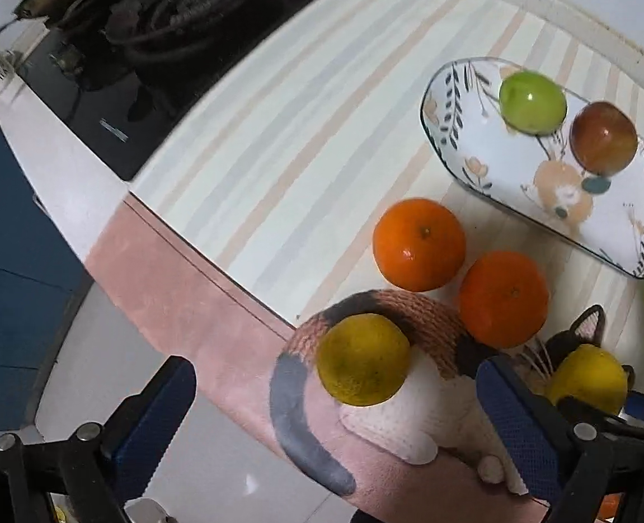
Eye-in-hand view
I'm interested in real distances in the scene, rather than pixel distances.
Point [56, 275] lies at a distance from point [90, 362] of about 14.6 in.
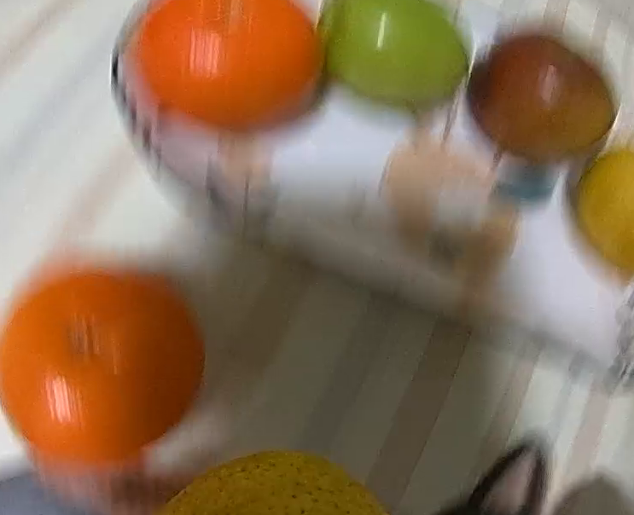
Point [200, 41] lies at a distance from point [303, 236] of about 2.8 in.
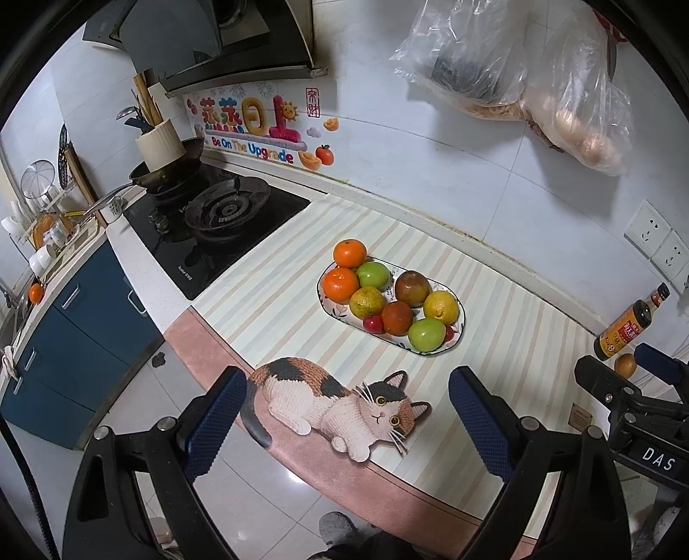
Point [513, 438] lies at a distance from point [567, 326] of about 23.5 in.
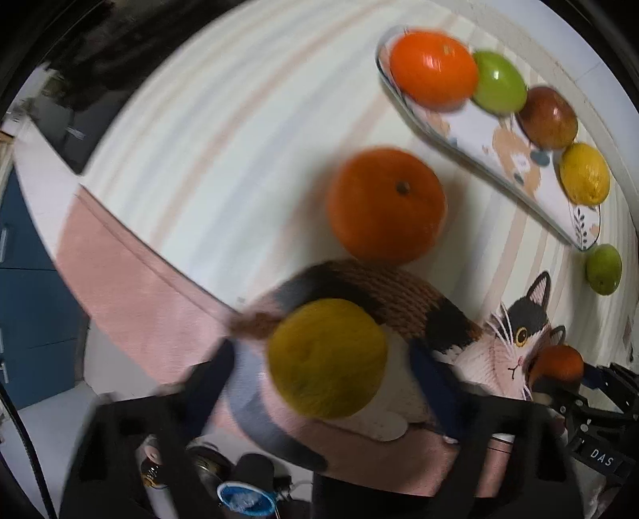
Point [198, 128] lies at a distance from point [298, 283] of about 5.4 in.
